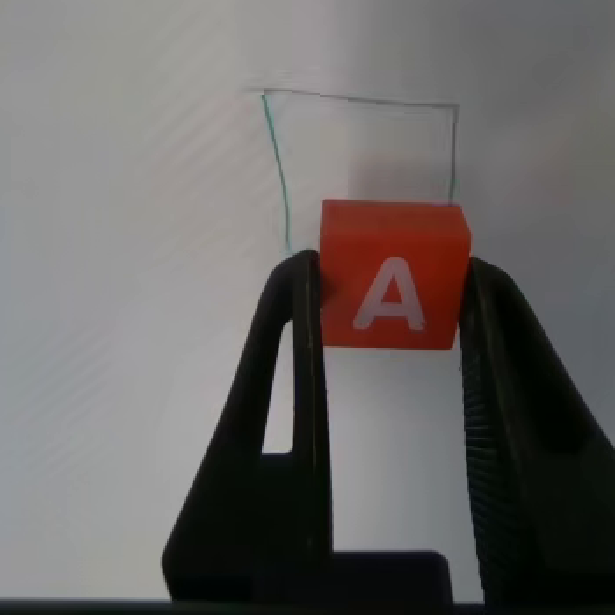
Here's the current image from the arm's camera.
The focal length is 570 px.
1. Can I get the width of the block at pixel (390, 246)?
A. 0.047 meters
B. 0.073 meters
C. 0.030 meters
C.
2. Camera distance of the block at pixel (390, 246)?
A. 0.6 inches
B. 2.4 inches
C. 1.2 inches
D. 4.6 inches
D.
